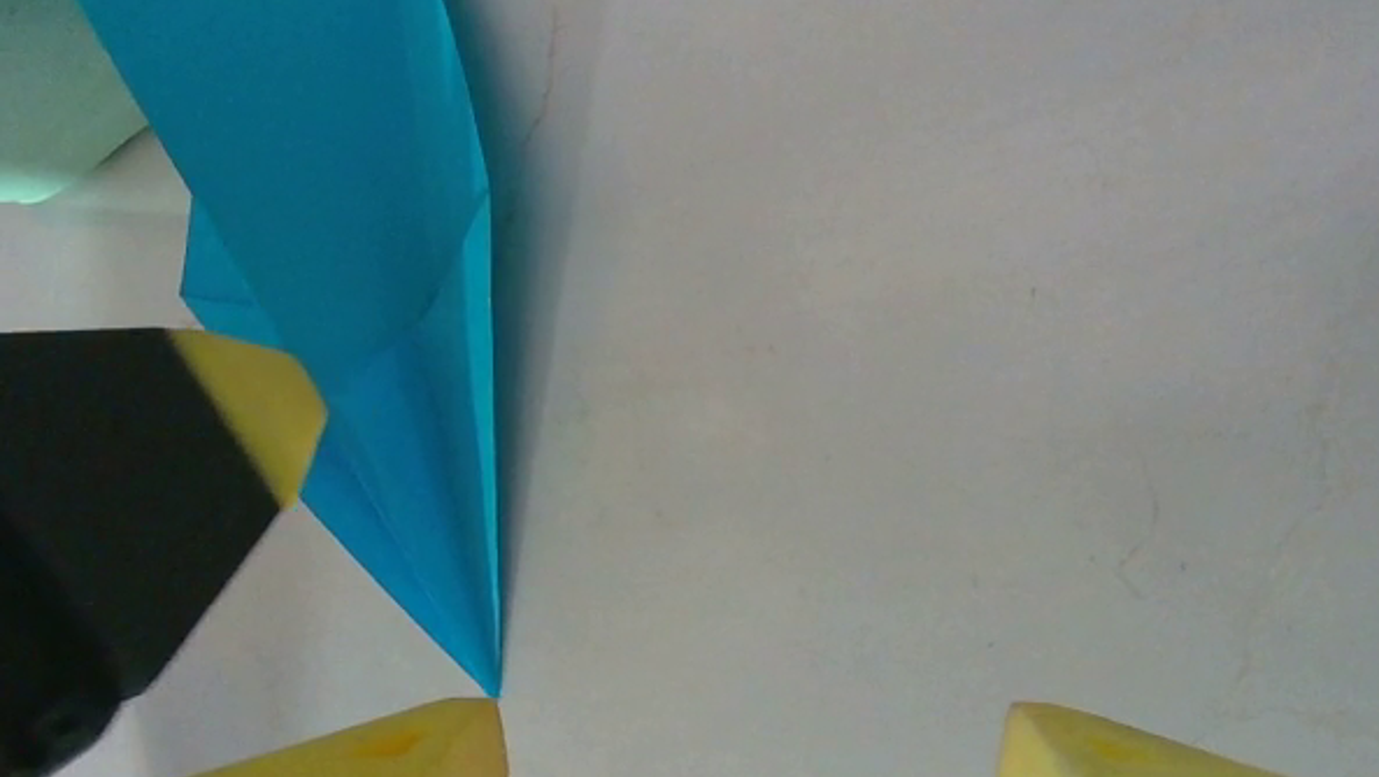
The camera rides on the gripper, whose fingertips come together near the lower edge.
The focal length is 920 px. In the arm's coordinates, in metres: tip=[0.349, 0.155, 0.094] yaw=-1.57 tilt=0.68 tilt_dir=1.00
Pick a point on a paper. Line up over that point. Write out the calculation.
Paper: pixel (291, 63)
Going straight down, the gripper lands at: (1010, 564)
Offset right in the picture ≈ -0.160 m
Offset up in the picture ≈ 0.101 m
Picture right, in the arm's axes = (cos(yaw), sin(yaw)) = (cos(-1.57), sin(-1.57)) = (0.001, -1.000)
Picture up, in the arm's axes = (-sin(yaw), cos(yaw)) = (1.000, 0.001)
Move = offset right × picture right + offset up × picture up = -0.160 × (0.001, -1.000) + 0.101 × (1.000, 0.001) = (0.101, 0.160) m
Goal = tip + move = (0.349, 0.155) + (0.101, 0.160) = (0.450, 0.315) m
Distance to move = √(0.101² + 0.160²) = 0.189 m
Lined up before the move (within 0.02 m)? 0.189 ≥ 0.02, so no
